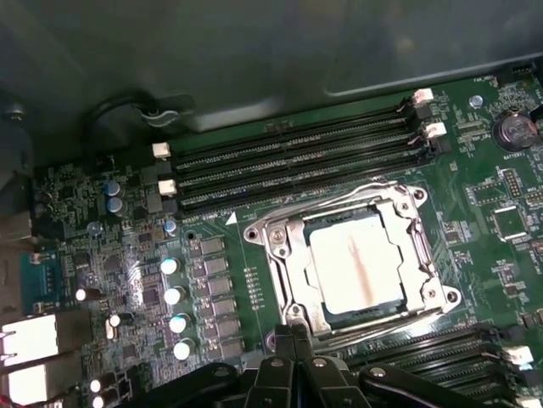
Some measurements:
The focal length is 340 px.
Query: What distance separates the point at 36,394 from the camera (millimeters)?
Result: It's about 137 millimeters away.
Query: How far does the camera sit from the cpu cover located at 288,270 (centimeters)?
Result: 17.0 centimeters or so.
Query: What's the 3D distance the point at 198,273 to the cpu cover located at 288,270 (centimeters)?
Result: roughly 4.6 centimeters
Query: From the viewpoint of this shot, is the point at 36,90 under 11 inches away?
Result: yes
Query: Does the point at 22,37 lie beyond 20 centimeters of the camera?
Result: no
